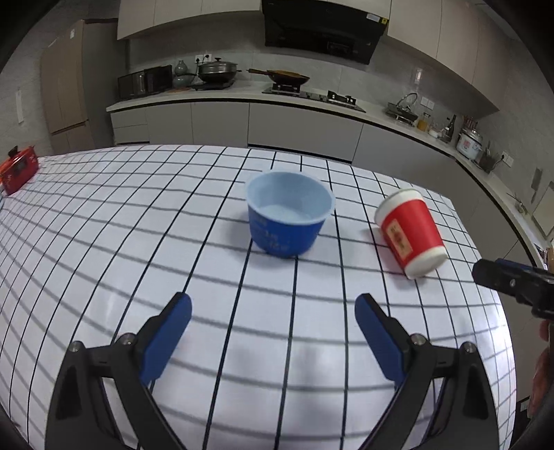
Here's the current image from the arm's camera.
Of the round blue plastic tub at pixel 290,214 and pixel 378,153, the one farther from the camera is pixel 378,153.
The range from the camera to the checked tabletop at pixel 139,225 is 0.21 metres.
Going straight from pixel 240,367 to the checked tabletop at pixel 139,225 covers 0.19 metres.
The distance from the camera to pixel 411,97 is 1.29 metres.
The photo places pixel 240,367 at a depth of 0.13 metres.
